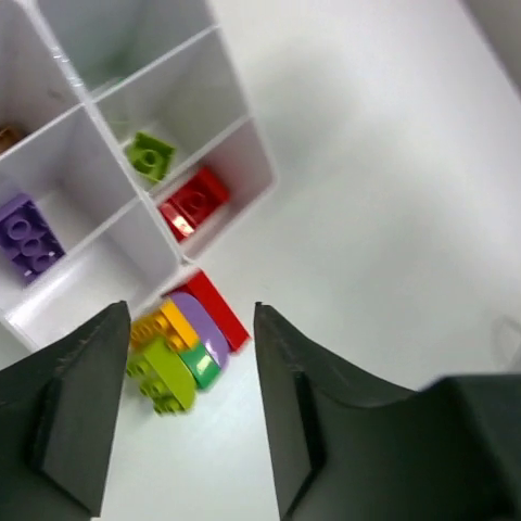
Input: If this photo were rotated 90 degrees clockwise, would the purple lego @ <17, 227> end up below or above the lime green brick @ <167, 382>?
Output: above
Input: Suppose someone pokes the lime green brick @ <167, 382> so it slides right in the picture; does it go away from the centre or toward the centre of the frame?
Output: toward the centre
Input: Which gripper side, right or left, should face the purple lego @ <17, 227> for a sideways push, as the camera sees it?
Output: left
